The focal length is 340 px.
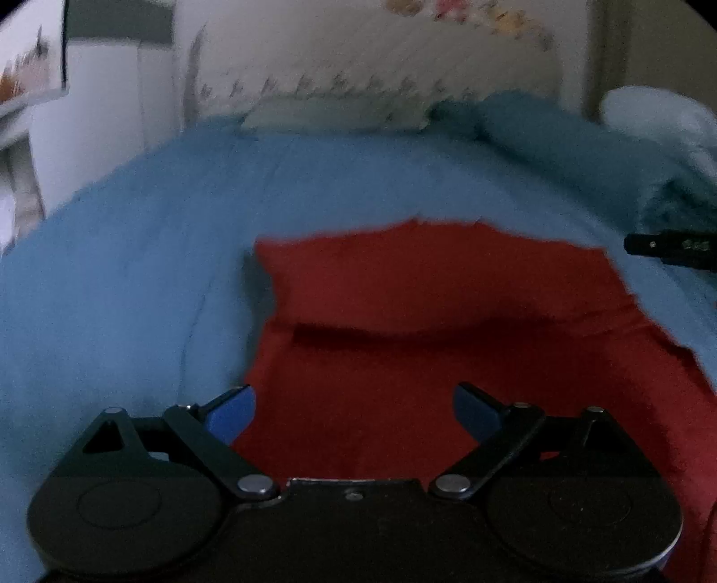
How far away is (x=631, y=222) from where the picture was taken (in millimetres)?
466

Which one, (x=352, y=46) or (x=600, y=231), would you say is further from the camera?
(x=352, y=46)

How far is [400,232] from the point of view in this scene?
36.4 cm

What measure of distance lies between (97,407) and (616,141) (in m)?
0.917

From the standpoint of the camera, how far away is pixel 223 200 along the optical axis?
431 millimetres

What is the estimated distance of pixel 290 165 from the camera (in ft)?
1.912

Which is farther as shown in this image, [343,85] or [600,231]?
[343,85]

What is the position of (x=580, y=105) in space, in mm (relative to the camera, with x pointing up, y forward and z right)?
(1002, 1143, 1103)

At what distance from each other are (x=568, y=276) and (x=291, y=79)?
1373mm

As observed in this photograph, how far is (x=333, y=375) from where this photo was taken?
211mm

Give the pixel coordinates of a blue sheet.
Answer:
(135,269)

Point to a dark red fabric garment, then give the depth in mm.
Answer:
(430,341), 240 mm

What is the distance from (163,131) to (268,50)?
0.572 meters

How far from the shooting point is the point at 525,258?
0.334 m

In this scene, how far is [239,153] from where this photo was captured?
2.168 ft

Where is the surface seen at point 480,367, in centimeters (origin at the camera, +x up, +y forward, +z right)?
(-4.6, 22.4, 8.7)

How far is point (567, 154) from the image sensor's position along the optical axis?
25.15 inches

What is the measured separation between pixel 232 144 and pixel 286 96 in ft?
1.940

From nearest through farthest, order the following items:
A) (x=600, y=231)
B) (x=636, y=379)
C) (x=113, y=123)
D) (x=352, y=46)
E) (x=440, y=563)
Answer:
1. (x=440, y=563)
2. (x=636, y=379)
3. (x=600, y=231)
4. (x=113, y=123)
5. (x=352, y=46)
